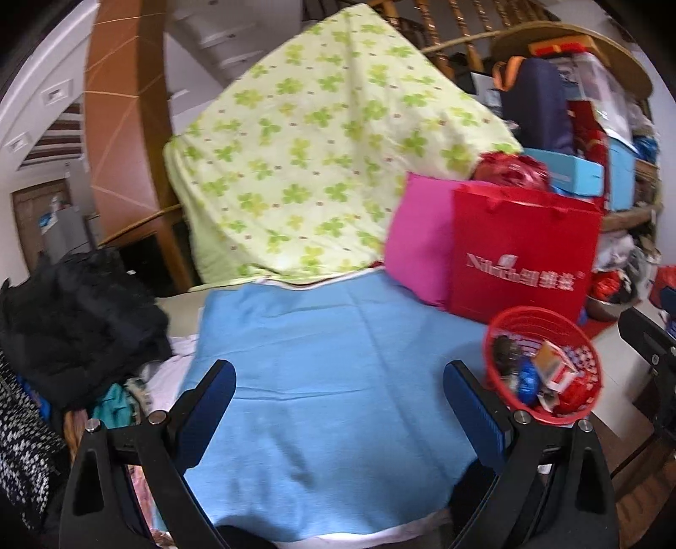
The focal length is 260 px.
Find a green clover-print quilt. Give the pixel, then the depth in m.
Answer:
(320,139), 1.040 m

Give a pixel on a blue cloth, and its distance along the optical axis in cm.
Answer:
(320, 380), 54.1 cm

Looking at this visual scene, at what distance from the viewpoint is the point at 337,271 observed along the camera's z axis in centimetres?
106.6

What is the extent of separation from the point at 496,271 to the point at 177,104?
467.4 cm

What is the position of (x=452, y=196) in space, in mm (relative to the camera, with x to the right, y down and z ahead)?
(247, -200, 492)

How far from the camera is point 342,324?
0.713 metres

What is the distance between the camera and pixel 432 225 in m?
0.662

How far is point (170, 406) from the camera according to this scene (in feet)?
1.699

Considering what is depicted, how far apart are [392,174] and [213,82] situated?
12.884ft

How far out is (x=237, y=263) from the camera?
1170mm

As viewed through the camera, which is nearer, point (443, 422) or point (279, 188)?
point (443, 422)

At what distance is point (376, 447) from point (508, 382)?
9.21 inches

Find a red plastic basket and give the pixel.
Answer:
(545, 362)

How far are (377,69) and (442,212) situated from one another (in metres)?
0.752

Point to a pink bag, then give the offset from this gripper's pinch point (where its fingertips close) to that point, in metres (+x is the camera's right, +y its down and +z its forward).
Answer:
(418,236), offset (0.231, -0.186, 0.576)

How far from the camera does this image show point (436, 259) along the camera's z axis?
650 mm

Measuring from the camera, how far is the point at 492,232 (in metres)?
0.443

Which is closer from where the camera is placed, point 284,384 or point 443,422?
point 443,422

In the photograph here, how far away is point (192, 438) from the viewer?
68 mm

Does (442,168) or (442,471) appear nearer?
(442,471)

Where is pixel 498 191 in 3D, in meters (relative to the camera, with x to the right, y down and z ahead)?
(0.374, -0.227, 0.486)

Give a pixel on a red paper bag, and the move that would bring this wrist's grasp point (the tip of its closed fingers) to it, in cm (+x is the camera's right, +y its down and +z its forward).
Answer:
(524, 253), offset (36.5, -10.5, 27.5)
